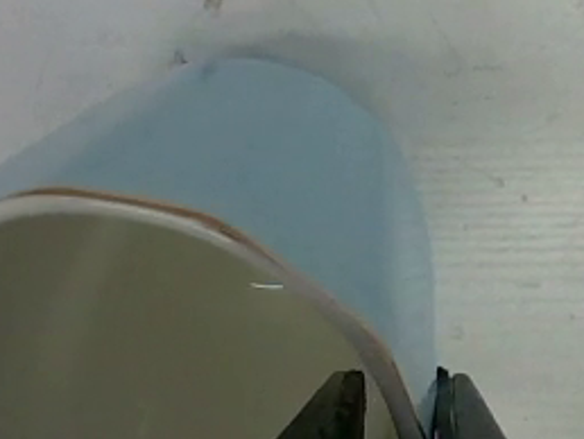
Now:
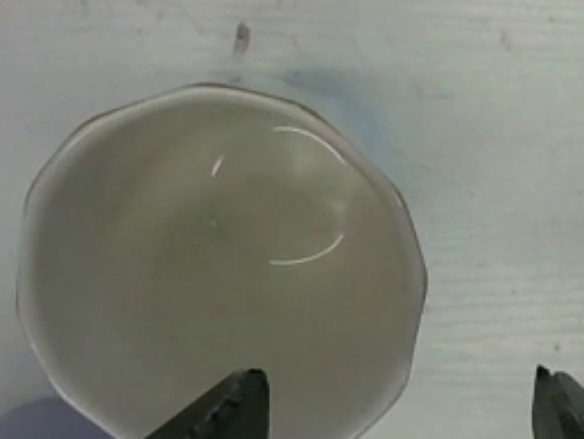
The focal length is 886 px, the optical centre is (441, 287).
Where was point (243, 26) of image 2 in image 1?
out of view
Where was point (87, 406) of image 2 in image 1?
out of view
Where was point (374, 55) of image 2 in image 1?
[395, 11]
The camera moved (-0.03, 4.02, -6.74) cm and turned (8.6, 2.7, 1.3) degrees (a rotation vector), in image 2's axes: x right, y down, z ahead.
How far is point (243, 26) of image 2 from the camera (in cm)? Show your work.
In image 1: out of view, so can't triangulate
Estimated depth ≈ 26.7 cm
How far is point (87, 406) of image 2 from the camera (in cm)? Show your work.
In image 1: out of view, so can't triangulate
Estimated depth ≈ 18.4 cm
